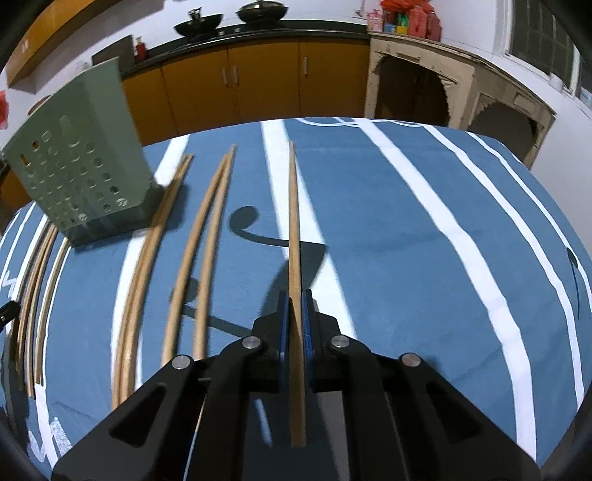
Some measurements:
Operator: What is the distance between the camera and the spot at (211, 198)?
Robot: The spot at (211, 198) sits about 19 cm away.
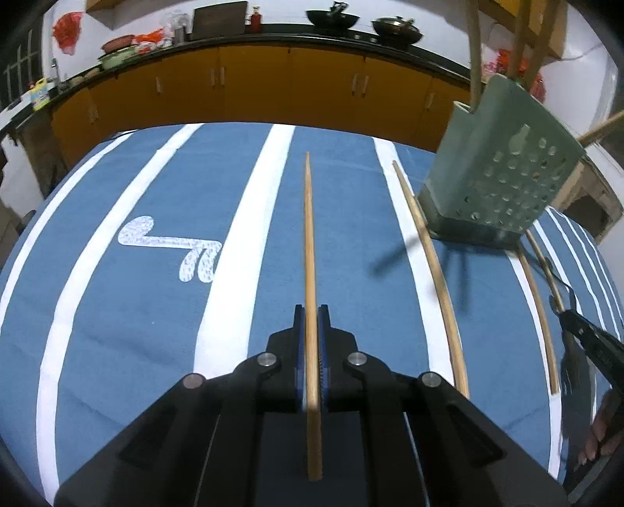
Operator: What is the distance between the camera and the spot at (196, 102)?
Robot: The spot at (196, 102) sits about 107 cm away.
